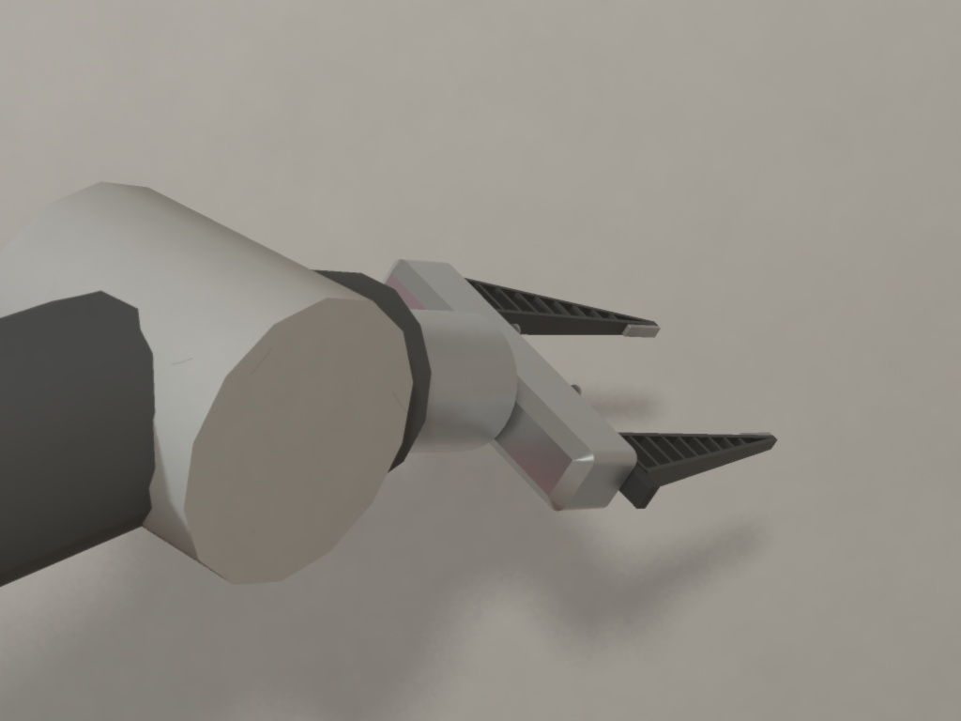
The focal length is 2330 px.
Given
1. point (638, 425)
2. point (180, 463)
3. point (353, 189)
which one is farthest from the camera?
point (638, 425)

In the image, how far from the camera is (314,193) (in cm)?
104.3

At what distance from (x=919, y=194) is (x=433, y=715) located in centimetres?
37.3

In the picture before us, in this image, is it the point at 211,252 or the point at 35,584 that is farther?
the point at 35,584

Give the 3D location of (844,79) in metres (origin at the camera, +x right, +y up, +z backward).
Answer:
(0.161, 0.125, -1.032)

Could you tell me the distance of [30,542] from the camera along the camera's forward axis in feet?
1.99

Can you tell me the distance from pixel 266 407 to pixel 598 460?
0.517 ft

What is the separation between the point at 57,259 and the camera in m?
0.67

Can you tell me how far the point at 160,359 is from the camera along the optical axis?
633mm

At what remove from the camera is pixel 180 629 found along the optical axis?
45.95 inches

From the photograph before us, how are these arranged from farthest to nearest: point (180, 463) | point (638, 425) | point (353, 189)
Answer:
point (638, 425) → point (353, 189) → point (180, 463)

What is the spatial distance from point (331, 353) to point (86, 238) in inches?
3.16

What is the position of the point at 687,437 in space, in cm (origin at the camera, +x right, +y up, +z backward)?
(7.4, -2.7, -83.6)

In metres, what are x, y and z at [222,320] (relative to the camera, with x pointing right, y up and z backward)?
(-0.070, 0.011, -0.633)

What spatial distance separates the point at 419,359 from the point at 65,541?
141 millimetres

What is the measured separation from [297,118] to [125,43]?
0.269ft

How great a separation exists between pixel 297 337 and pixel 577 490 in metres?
0.16

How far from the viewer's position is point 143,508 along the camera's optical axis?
639 mm

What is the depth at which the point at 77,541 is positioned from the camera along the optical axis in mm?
625

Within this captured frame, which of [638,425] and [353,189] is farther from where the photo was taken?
[638,425]

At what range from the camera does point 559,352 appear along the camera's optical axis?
1.10m

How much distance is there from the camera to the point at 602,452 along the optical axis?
2.504 feet
